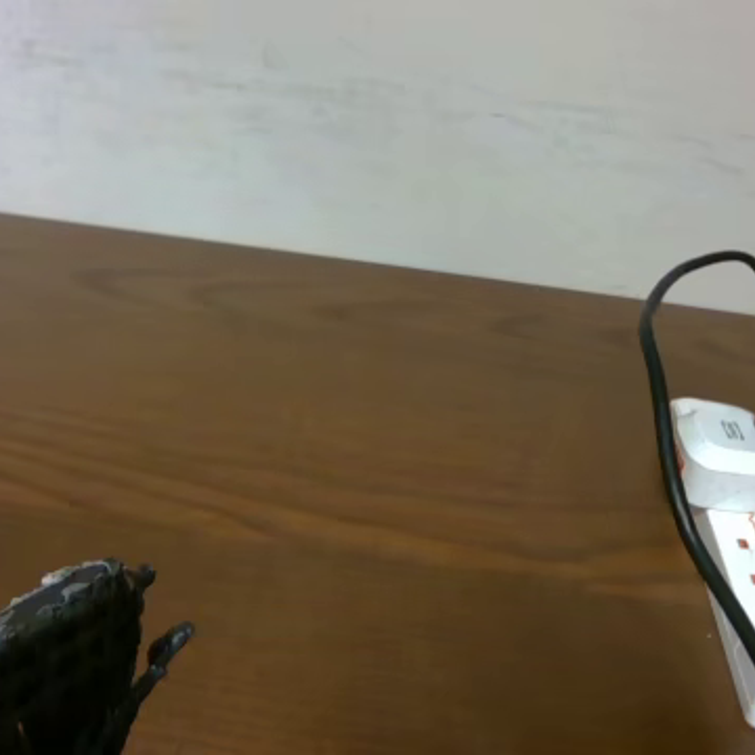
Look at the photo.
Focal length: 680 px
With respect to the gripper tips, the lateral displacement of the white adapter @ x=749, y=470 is 138 millimetres to the right.
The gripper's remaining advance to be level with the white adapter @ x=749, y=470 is 212 millimetres.
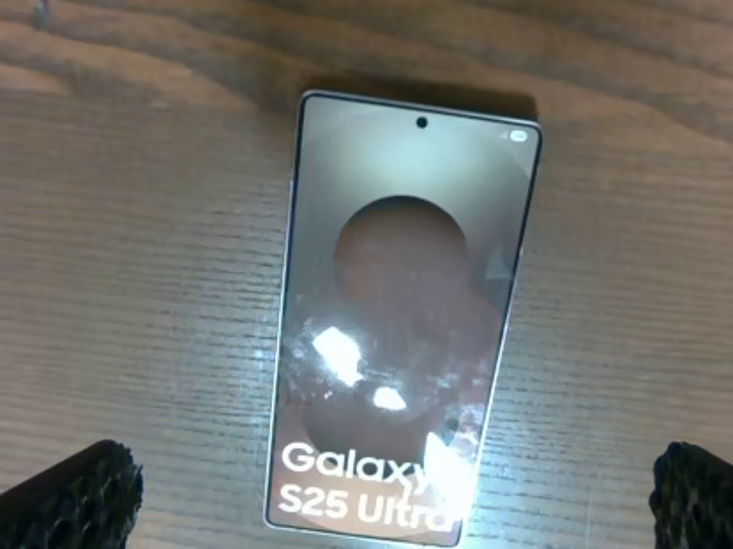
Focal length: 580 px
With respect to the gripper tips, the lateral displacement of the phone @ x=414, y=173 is 5 millimetres to the right.
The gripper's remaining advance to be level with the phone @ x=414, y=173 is 105 millimetres.
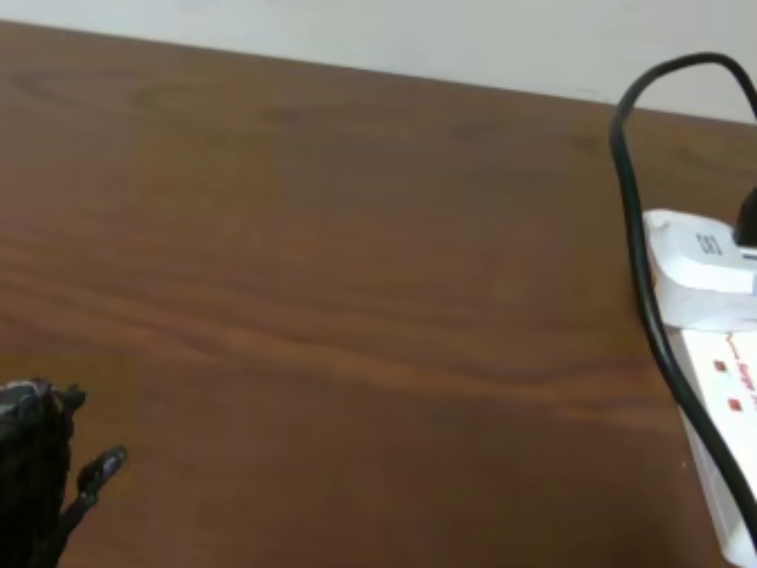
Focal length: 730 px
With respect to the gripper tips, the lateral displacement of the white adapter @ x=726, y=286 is 140 millimetres to the right.
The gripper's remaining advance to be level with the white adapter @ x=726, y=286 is 212 millimetres.
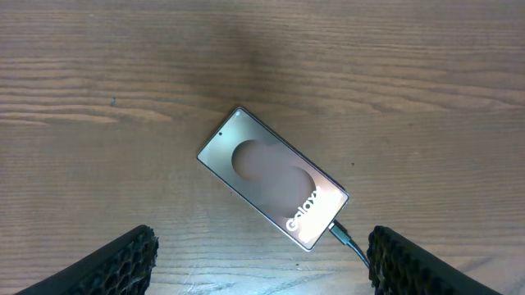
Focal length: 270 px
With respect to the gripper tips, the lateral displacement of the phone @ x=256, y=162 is 9 millimetres to the left.
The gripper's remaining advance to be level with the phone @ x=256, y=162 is 186 millimetres.
